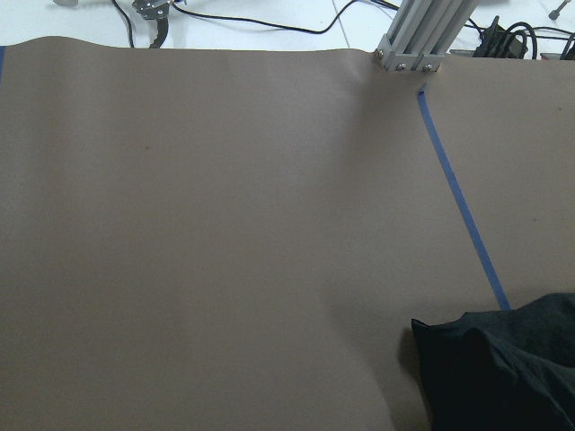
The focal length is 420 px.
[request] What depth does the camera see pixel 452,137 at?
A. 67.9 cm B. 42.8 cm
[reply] B.
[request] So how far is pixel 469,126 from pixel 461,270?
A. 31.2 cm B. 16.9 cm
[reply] B.
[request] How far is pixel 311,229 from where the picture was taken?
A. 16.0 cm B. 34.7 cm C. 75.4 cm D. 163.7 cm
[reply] B.
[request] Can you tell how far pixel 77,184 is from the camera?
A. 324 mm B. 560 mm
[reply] A.
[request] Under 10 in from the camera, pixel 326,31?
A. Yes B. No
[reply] B.
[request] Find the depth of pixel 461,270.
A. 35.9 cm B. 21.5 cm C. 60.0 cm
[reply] A.
